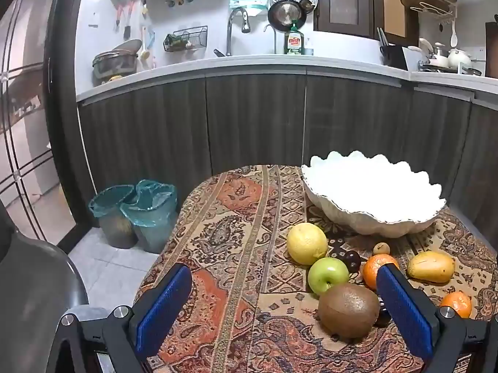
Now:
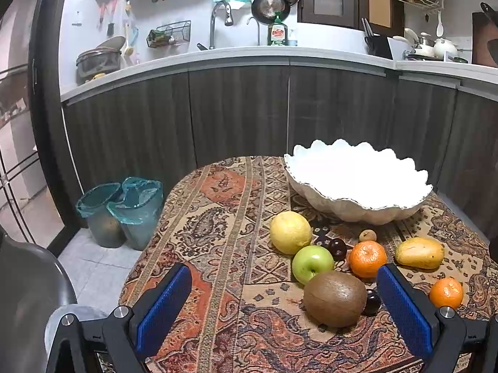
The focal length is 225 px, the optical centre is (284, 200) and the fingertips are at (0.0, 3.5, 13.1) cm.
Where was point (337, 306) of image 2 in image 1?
[350, 317]
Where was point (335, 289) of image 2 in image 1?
[349, 300]
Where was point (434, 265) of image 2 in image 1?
[445, 278]
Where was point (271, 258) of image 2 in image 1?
[287, 268]
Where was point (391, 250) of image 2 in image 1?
[403, 263]
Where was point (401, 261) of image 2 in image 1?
[413, 275]
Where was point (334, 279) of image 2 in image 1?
[348, 291]
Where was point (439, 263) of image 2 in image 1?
[449, 277]
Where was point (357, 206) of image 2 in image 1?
[372, 219]
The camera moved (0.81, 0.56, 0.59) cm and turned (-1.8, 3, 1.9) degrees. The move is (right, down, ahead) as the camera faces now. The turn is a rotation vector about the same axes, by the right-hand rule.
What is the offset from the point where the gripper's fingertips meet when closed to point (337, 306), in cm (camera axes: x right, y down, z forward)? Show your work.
Match in image 1: (350, 317)
Lens distortion: too large to triangulate
Depth by eye ≈ 18.0 cm
Right of the camera ≈ 4.7 cm
Down from the camera ≈ 9.4 cm
Offset = (right, down, depth) − fingertips = (4.7, 9.4, 18.0) − (0.0, 3.5, 13.1) = (4.7, 5.9, 4.9) cm
Would the fingertips close on that exact spot? no
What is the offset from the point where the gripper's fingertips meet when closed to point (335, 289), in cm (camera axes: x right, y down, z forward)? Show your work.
Match in image 1: (349, 300)
Lens distortion: too large to triangulate
Depth by eye ≈ 19.0 cm
Right of the camera ≈ 4.6 cm
Down from the camera ≈ 8.1 cm
Offset = (right, down, depth) − fingertips = (4.6, 8.1, 19.0) − (0.0, 3.5, 13.1) = (4.6, 4.6, 5.9) cm
Would the fingertips close on that exact spot? no
